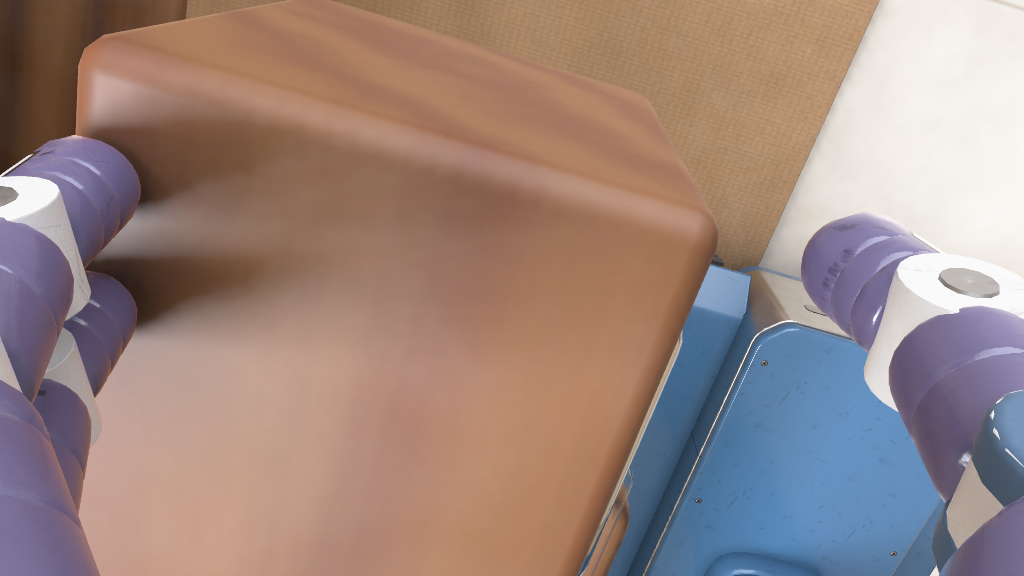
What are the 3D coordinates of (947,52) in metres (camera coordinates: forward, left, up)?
(1.024, -0.586, 0.317)

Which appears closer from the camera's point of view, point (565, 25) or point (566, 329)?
point (566, 329)

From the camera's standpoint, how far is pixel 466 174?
4.84 inches

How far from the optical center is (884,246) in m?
0.116

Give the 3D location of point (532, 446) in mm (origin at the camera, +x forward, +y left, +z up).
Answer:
(143, -4, -30)

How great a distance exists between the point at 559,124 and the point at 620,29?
937 mm

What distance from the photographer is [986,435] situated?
0.259 ft

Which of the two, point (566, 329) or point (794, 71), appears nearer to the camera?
point (566, 329)

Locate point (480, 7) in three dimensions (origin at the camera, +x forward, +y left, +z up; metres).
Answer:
(1.026, 0.042, 0.378)

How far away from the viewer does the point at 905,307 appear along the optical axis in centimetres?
10.5

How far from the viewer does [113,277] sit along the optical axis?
0.440 feet

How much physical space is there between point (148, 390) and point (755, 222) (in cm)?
107.7

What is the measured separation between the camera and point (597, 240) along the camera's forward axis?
12.6 cm

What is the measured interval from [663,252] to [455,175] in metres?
0.036

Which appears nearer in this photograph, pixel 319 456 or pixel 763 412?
pixel 319 456

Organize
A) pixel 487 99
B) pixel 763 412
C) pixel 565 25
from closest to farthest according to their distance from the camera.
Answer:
pixel 487 99 < pixel 763 412 < pixel 565 25

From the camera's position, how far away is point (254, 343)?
0.452 feet

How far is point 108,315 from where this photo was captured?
4.90 inches

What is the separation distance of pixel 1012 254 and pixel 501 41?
81.7 cm

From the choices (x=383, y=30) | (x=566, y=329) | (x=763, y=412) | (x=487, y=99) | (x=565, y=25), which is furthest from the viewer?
(x=565, y=25)

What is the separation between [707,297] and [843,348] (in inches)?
6.83

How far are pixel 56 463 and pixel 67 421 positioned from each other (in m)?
0.040

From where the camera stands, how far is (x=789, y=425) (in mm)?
967
